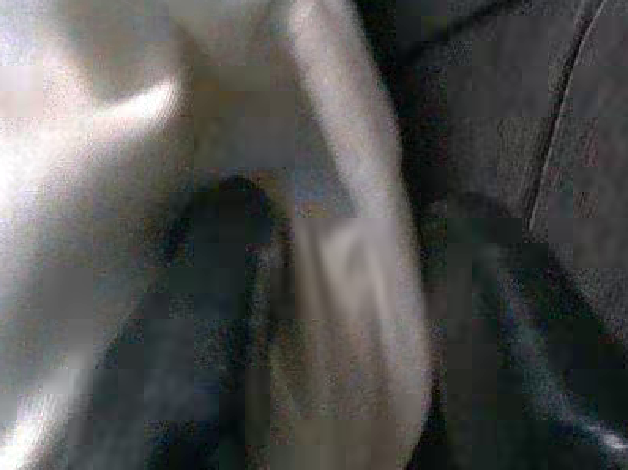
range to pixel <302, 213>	103 millimeters
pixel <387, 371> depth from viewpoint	107 millimeters
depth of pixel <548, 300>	71 millimeters
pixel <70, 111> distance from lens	76 millimeters
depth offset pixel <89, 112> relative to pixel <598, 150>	-43 millimeters
